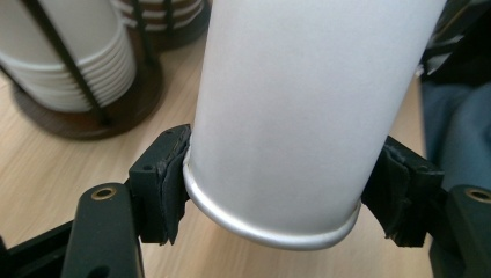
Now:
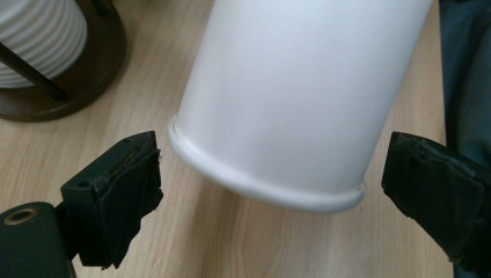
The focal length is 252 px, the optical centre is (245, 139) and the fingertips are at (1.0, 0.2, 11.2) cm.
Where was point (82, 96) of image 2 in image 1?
[120, 126]
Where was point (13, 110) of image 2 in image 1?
[64, 128]
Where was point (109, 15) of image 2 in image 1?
[153, 65]
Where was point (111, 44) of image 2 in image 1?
[152, 87]
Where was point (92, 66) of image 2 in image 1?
[134, 102]
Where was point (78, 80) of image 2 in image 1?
[121, 111]
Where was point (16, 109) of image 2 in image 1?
[67, 128]
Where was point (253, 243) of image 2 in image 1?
[252, 272]
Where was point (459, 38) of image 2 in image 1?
[436, 114]
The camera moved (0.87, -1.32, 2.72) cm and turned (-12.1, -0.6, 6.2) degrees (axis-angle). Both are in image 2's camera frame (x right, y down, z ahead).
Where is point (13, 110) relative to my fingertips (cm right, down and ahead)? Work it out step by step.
Match in image 1: (64, 128)
Lens distortion: small
Corrected for the turn = (64, 128) rotated by (12.1, 0.6, -6.2) degrees = (61, 94)
Shift in x = 61 − 13 = 48 px
Pixels from centre = 61 − 245 = -184 px
Depth = (focal length × move right − pixels from centre × move ahead) ÷ shift = (252 × 0.87 − (-184) × 2.72) ÷ 48 = (219.24 − (-500.48)) ÷ 48 = 719.72 ÷ 48 = 15.0 cm
Right of the camera ≈ -14.0 cm
Down from the camera ≈ -1.7 cm
From the fingertips = (right, down, depth) − fingertips = (-14.0, -1.7, 15.0) − (1.0, 0.2, 11.2) = (-15.0, -1.9, 3.8) cm
Would the fingertips close on that exact spot? no
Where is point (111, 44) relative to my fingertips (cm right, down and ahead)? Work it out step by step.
Match in image 1: (152, 87)
Lens distortion: small
Corrected for the turn = (152, 87) rotated by (12.1, 0.6, -6.2) degrees = (141, 40)
Shift in x = 141 − 111 = 30 px
Pixels from centre = 141 − 245 = -104 px
Depth = (focal length × move right − pixels from centre × move ahead) ÷ shift = (252 × 0.87 − (-104) × 2.72) ÷ 30 = (219.24 − (-282.88)) ÷ 30 = 502.12 ÷ 30 = 16.7 cm
Right of the camera = (x − centre x) × depth ÷ focal length = (111 − 245) × 16.7 ÷ 252 = -8.9 cm
Down from the camera = (y − centre y) × depth ÷ focal length = (44 − 139) × 16.7 ÷ 252 = -6.3 cm
From the fingertips = (right, down, depth) − fingertips = (-8.9, -6.3, 16.7) − (1.0, 0.2, 11.2) = (-9.9, -6.5, 5.5) cm
Would the fingertips close on that exact spot? no
